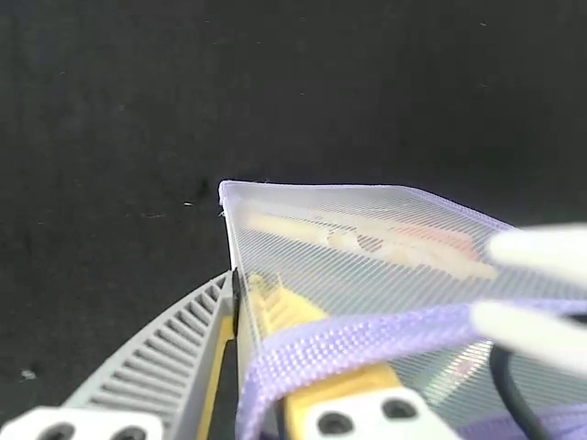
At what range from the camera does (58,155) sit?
31.6 cm

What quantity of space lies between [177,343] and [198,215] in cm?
22.5

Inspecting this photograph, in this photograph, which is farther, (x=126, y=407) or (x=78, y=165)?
(x=78, y=165)

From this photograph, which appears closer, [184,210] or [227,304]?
[227,304]

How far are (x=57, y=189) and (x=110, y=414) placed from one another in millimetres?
284

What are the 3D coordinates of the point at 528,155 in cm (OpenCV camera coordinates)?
(18.6, -5.0, 32.8)

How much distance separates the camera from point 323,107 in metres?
0.331

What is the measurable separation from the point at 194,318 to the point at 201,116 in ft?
0.809

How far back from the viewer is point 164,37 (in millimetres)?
335

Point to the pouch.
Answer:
[367, 266]

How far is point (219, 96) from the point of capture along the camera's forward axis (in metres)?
0.332

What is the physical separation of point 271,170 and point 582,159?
0.246m

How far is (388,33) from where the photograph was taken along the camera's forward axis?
0.342 meters

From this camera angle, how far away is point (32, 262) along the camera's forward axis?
1.006 feet

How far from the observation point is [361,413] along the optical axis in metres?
0.075

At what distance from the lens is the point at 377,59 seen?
0.339 m

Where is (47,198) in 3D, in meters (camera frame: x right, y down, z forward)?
(-0.184, -0.015, 0.312)

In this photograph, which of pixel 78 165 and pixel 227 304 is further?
pixel 78 165
